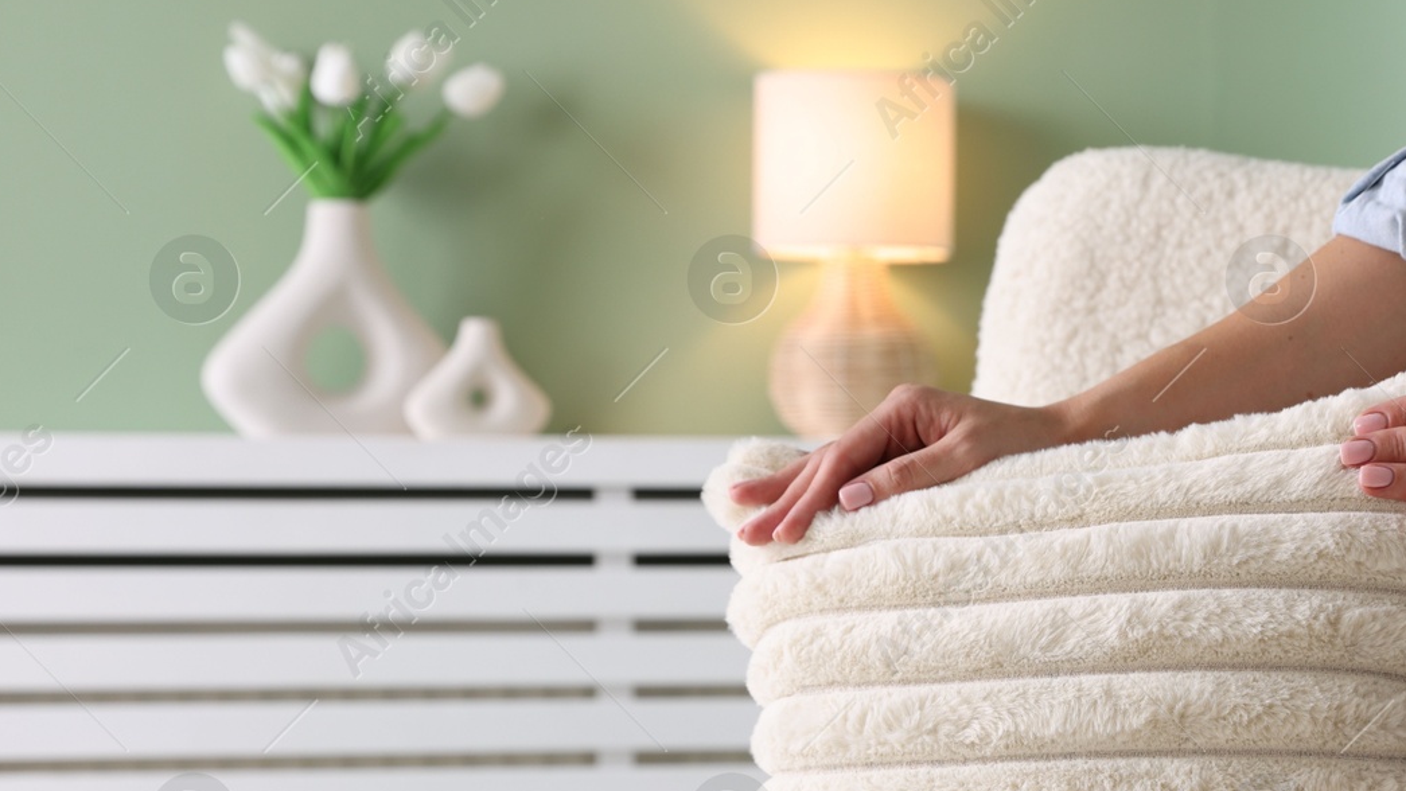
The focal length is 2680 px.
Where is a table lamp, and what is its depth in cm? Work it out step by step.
Location: (852, 222)
Endpoints: (836, 433), (861, 71)
Apparent size = sqrt((861 - 836)^2 + (433 - 71)^2) = 363 px
Physical size: about 32.0 cm
Depth = focal length * physical size / apparent size = 2680 * 32.0 / 363 = 236.3 cm
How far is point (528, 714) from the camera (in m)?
2.092
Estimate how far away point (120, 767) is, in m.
2.031
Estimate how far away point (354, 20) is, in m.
2.432
